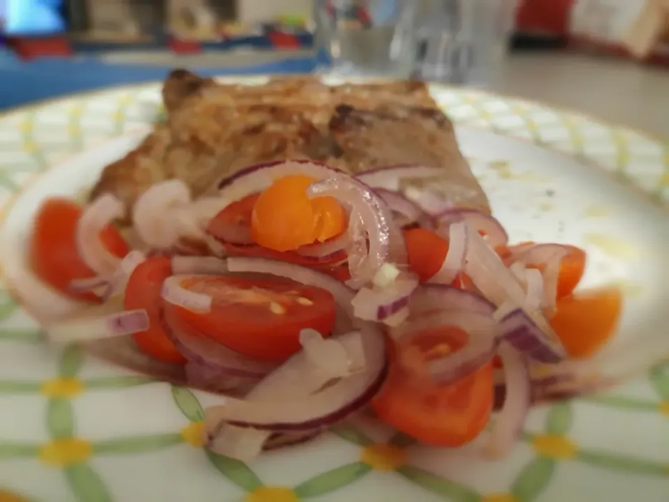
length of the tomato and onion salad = 0.134 meters.
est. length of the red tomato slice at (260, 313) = 0.035 meters.
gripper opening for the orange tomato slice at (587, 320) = 0.019 meters.
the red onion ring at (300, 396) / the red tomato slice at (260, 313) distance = 0.023 meters.
